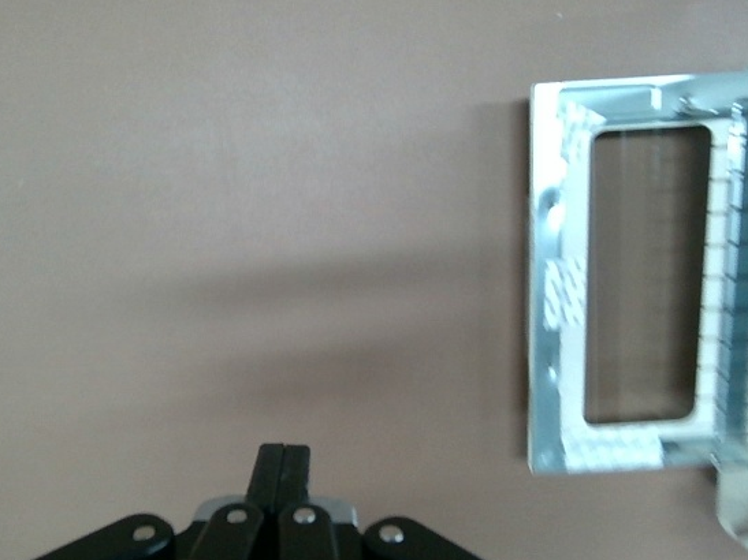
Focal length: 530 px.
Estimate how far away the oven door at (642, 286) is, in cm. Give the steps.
True span: about 29.0 cm
Edges: (642, 78), (642, 467)
Apparent span = 467 - 78 = 389 px
Distance from the camera = focal length * true span / apparent span = 530 * 29.0 / 389 = 39.5 cm
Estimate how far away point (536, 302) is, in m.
0.39
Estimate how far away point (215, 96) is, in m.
0.39
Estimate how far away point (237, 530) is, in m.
0.10
